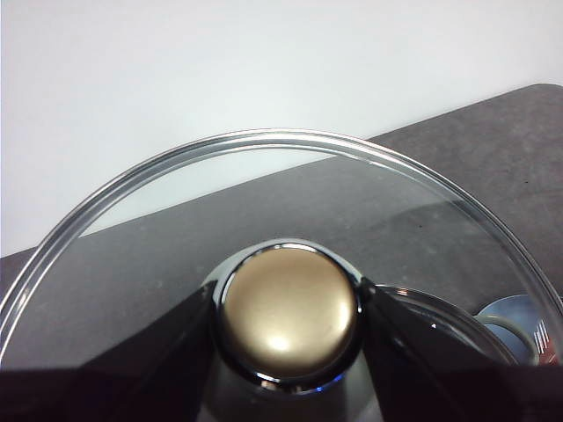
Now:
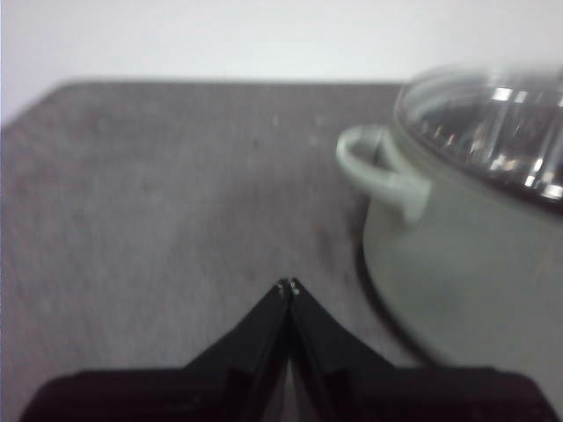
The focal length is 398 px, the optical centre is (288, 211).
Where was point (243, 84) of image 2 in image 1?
[121, 236]
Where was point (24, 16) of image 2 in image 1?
out of view
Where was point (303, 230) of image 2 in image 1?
out of view
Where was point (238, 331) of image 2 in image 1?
on the gripper
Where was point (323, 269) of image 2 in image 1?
out of view
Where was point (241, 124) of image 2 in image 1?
[132, 307]
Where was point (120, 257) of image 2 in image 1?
out of view
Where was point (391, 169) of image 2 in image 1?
out of view
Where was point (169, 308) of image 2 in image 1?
out of view
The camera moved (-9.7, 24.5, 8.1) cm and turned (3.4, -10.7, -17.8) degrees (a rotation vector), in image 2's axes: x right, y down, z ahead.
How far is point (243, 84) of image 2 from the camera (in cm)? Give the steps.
Match in image 1: (121, 236)
Lens distortion: small
Without the rotation = (121, 236) rotated by (-3.4, 10.7, 17.8) degrees = (198, 219)
Parallax in y = 219 − 84 = 135 px
Pixels from centre = 219 − 211 = 8 px
Depth = (focal length × move down − pixels from centre × move ahead) ÷ parallax = (398 × 24.5 − 8 × 8.1) ÷ 135 = (9751 − 64.8) ÷ 135 = 9686.2 ÷ 135 = 71.7 cm
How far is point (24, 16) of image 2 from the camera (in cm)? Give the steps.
Match in image 1: out of view, so can't triangulate
Depth by eye ≈ 65.9 cm
